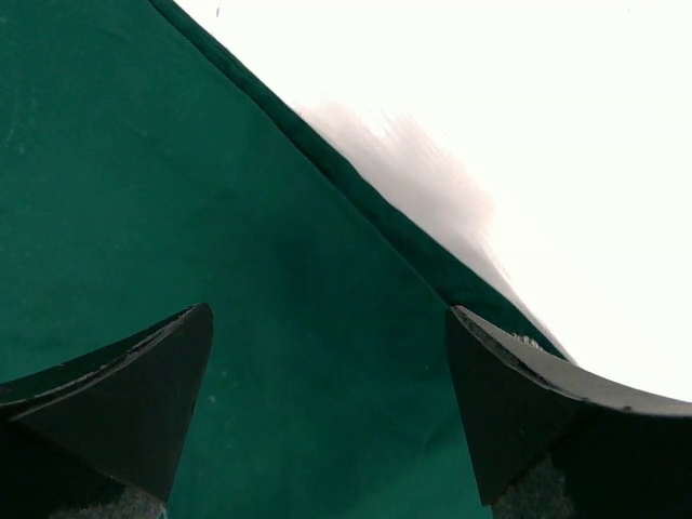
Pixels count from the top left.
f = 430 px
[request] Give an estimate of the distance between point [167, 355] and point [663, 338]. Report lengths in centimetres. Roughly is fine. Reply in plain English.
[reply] I'd say 28 centimeters.
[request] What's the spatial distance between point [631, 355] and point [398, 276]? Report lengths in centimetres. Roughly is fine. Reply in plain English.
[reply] About 16 centimeters.
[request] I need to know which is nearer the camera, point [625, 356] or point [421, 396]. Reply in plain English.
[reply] Point [421, 396] is in front.
